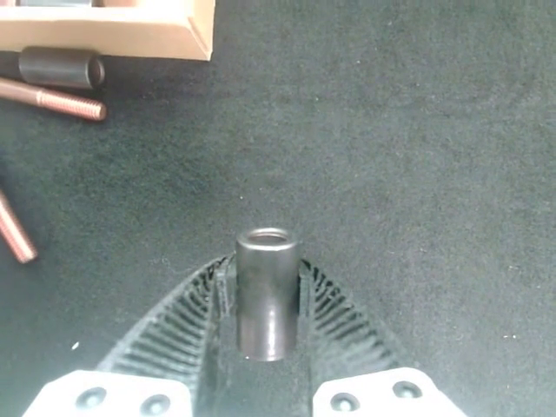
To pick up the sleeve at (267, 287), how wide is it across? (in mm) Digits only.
19
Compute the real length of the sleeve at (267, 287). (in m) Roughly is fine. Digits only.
0.04
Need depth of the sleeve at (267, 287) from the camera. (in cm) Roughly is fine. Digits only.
12
